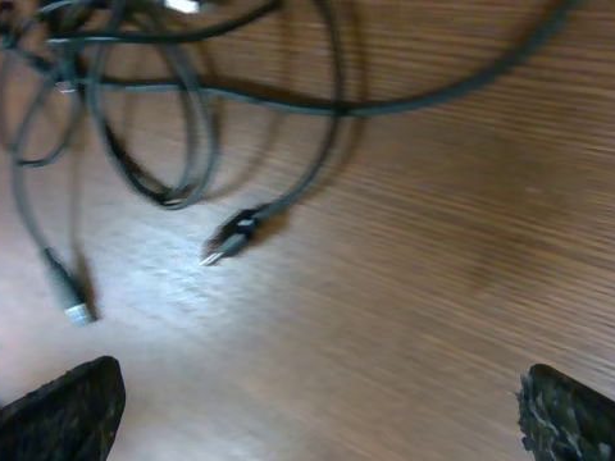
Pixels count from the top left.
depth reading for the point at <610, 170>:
11.0 cm
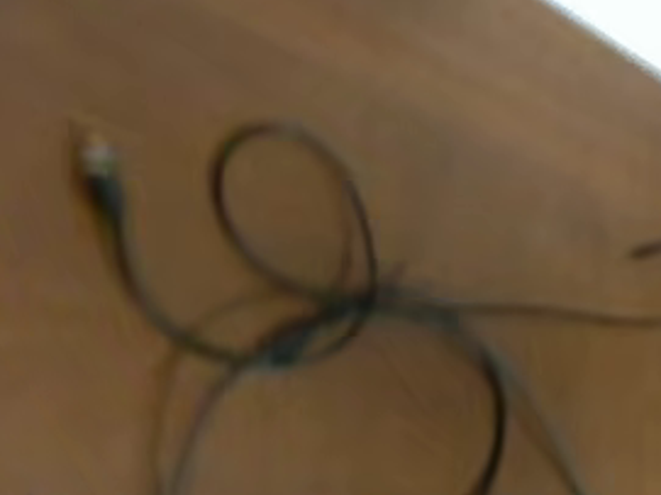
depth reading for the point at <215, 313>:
35.7 cm
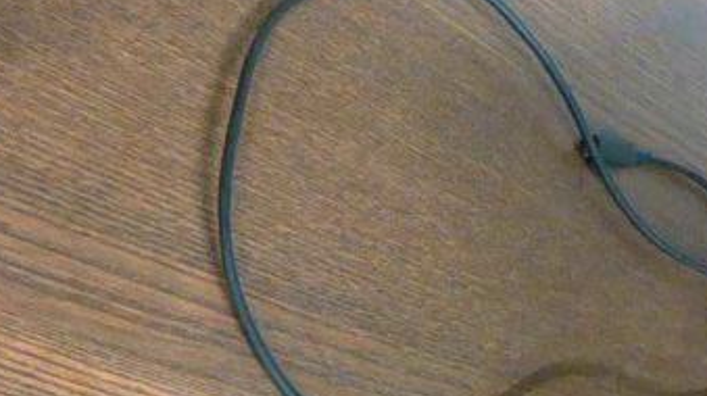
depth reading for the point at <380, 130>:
26.2 cm
